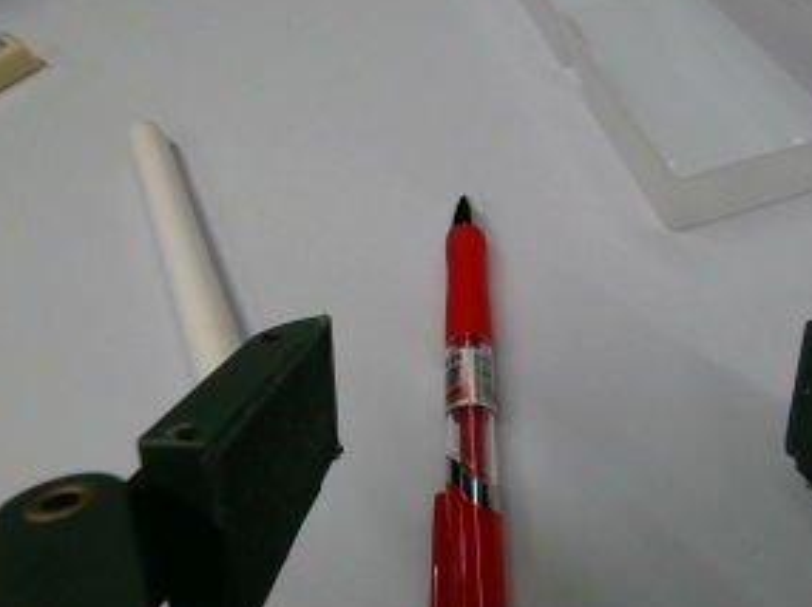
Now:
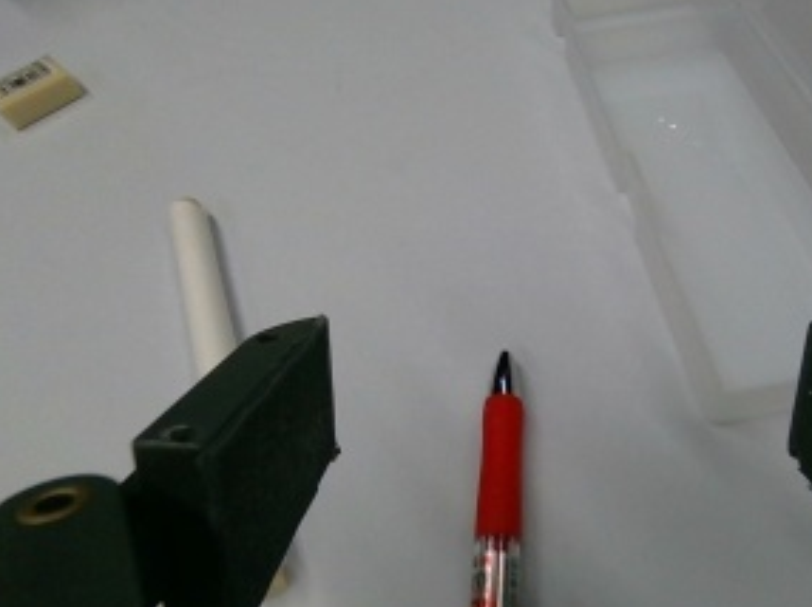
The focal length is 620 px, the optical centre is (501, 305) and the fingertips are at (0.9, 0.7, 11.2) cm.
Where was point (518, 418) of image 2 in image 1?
[481, 247]
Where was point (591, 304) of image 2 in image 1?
[546, 154]
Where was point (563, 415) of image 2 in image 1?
[526, 244]
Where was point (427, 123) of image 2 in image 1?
[375, 40]
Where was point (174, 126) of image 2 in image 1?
[132, 78]
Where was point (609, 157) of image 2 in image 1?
[553, 37]
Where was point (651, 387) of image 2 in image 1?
[613, 213]
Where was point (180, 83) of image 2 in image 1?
[135, 45]
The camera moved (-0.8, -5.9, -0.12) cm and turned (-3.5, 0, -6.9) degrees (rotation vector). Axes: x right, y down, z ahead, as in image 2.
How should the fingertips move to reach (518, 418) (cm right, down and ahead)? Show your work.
In image 1: (481, 247)
Lens distortion: small
Corrected for the turn = (481, 247) rotated by (3.5, 0, 6.9) degrees = (490, 207)
Parallax in y = 207 - 418 = -211 px
Pixels from centre = 207 - 305 = -98 px
Depth = (focal length × move down - pixels from centre × move ahead) / parallax = (620 × (-5.9) - (-98) × (-0.12)) / (-211) = (-3658 - 11.76) / (-211) = -3669.76 / (-211) = 17.4 cm
Right of the camera = (x - centre x) × depth / focal length = (518 - 501) × 17.4 / 620 = 0.5 cm
Down from the camera = (y - centre y) × depth / focal length = (418 - 305) × 17.4 / 620 = 3.2 cm
Offset = (right, down, depth) - fingertips = (0.5, 3.2, 17.4) - (0.9, 0.7, 11.2) = (-0.4, 2.5, 6.2) cm
Between the fingers? no
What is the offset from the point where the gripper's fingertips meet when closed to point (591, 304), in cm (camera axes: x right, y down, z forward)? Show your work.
In image 1: (546, 154)
Lens distortion: small
Corrected for the turn = (546, 154) rotated by (3.5, 0, 6.9) degrees = (567, 120)
Parallax in y = 120 - 304 = -184 px
Pixels from centre = 120 - 305 = -185 px
Depth = (focal length × move down - pixels from centre × move ahead) / parallax = (620 × (-5.9) - (-185) × (-0.12)) / (-184) = (-3658 - 22.2) / (-184) = -3680.2 / (-184) = 20.0 cm
Right of the camera = (x - centre x) × depth / focal length = (591 - 501) × 20.0 / 620 = 2.9 cm
Down from the camera = (y - centre y) × depth / focal length = (304 - 305) × 20.0 / 620 = 0.0 cm
Offset = (right, down, depth) - fingertips = (2.9, 0.0, 20.0) - (0.9, 0.7, 11.2) = (2.0, -0.7, 8.8) cm
Between the fingers? no
